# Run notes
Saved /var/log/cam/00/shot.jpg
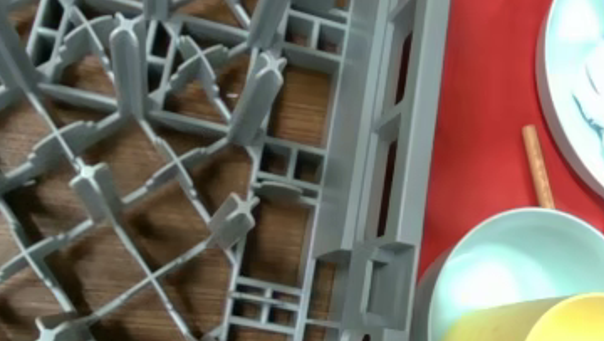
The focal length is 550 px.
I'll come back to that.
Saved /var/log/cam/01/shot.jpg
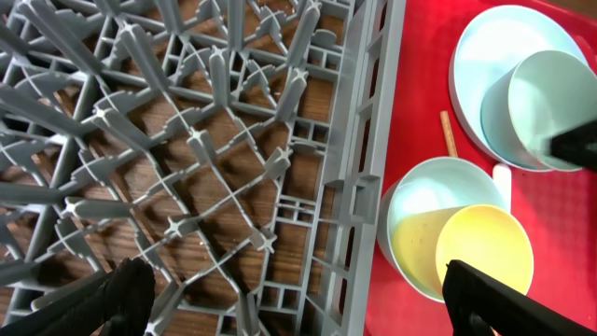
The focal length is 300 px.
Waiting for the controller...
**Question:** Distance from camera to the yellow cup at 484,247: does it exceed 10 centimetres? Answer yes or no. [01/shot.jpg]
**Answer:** yes

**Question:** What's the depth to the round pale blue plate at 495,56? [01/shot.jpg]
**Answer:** The round pale blue plate at 495,56 is at a depth of 33.7 centimetres.

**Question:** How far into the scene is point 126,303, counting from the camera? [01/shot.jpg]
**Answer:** Seen from the camera, point 126,303 lies at a depth of 8.2 centimetres.

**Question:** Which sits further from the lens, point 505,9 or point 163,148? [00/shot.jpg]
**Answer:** Comparing point 505,9 and point 163,148, the more distant object is point 505,9.

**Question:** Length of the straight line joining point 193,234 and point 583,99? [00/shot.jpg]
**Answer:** The distance from point 193,234 to point 583,99 is 24.3 centimetres.

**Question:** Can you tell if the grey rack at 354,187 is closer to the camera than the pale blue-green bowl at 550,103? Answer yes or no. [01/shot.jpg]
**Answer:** yes

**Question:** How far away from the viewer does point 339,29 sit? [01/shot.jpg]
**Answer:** The estimated depth of point 339,29 from the camera is 30.7 centimetres.

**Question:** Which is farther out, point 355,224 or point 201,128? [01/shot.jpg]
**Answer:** For point 355,224 versus point 201,128, the deeper object is point 201,128.

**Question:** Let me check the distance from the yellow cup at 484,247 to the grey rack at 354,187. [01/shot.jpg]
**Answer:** The distance from the yellow cup at 484,247 to the grey rack at 354,187 is 10.7 centimetres.

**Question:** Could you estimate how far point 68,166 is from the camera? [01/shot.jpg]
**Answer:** In camera coordinates, point 68,166 has a depth of 23.0 centimetres.

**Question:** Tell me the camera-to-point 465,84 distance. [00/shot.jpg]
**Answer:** Measured from the camera, point 465,84 is 32.6 centimetres away.

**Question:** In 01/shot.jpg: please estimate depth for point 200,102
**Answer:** Looking through the camera, point 200,102 is about 26.5 centimetres away.

